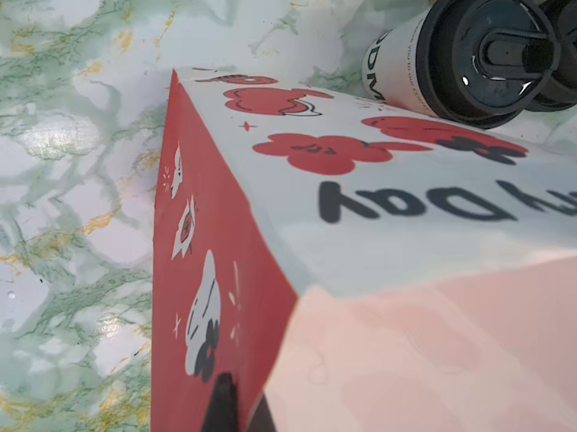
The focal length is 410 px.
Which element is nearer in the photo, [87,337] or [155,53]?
[155,53]

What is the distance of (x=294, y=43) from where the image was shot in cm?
33.8

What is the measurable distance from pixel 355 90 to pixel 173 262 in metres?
0.255

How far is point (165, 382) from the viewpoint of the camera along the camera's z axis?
0.521ft

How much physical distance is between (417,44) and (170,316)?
216 millimetres

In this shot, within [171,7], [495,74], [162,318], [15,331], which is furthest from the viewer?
[15,331]

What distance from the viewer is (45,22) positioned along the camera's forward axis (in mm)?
277

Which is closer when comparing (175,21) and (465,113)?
(465,113)

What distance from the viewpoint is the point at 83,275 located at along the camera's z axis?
1.092 ft

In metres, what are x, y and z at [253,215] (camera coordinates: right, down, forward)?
(-0.008, -0.001, 0.090)

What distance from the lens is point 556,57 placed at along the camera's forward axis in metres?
0.263

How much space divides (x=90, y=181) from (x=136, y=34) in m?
0.119

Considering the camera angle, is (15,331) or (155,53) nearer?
(155,53)

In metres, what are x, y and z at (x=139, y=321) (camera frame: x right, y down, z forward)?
(-0.133, 0.085, 0.357)

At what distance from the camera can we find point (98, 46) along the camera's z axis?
0.292m

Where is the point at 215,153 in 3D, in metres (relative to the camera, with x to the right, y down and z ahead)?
(-0.024, -0.019, 0.127)

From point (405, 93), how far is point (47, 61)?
27.0cm

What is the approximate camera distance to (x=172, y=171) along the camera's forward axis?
21.7cm

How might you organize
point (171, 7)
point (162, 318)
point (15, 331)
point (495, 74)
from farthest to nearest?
1. point (15, 331)
2. point (171, 7)
3. point (495, 74)
4. point (162, 318)

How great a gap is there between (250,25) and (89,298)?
25.7cm

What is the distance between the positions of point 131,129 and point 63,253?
11.3 centimetres

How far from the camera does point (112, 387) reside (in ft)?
1.196

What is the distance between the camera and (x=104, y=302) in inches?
13.54
